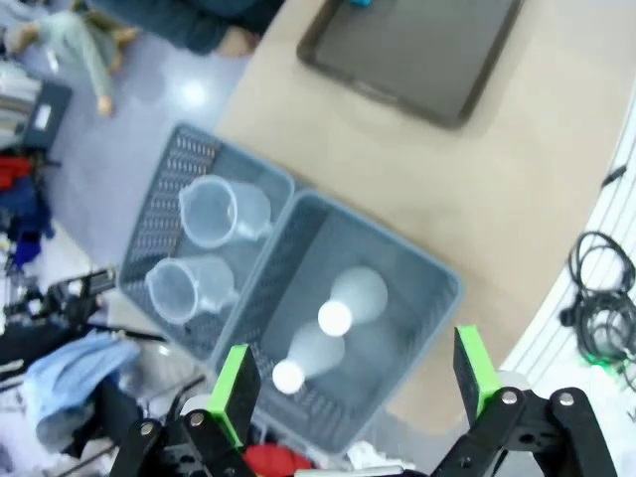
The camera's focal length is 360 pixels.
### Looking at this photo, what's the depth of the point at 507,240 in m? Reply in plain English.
The distance between the lens and the point at 507,240 is 0.463 m.

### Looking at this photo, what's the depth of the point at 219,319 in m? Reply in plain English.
The distance between the lens and the point at 219,319 is 0.595 m.

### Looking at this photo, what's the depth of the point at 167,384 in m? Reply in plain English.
The distance between the lens and the point at 167,384 is 1.915 m.

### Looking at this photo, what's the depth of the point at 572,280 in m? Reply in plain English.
The distance between the lens and the point at 572,280 is 0.529 m.

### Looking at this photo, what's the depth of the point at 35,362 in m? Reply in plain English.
The distance between the lens and the point at 35,362 is 1.332 m.

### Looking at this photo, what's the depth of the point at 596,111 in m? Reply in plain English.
The distance between the lens and the point at 596,111 is 0.400 m.

